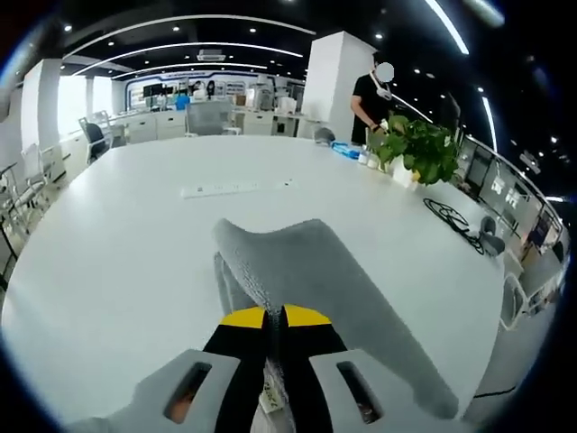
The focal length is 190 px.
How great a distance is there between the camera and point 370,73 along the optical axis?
116.0cm

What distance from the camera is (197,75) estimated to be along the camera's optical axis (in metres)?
4.58

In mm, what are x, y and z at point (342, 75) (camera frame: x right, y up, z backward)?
(1040, 2517, -2502)

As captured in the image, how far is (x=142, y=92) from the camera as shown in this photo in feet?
11.62

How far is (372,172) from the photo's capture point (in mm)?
709

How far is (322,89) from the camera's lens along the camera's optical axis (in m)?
2.88

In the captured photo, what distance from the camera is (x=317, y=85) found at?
9.832 feet

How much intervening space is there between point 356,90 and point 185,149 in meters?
1.45

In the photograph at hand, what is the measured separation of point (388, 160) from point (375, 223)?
0.39 metres

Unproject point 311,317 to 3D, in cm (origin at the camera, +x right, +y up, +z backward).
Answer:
(1.6, -5.3, -9.5)

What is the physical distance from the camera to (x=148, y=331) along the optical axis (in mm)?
135

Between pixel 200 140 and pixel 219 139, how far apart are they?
0.283ft

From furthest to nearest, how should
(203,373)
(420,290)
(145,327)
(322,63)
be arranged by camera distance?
(322,63)
(420,290)
(145,327)
(203,373)

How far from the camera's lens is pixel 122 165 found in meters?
0.45

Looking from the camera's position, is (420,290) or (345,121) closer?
(420,290)

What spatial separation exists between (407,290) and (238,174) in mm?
448

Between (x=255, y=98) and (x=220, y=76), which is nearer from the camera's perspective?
(x=255, y=98)
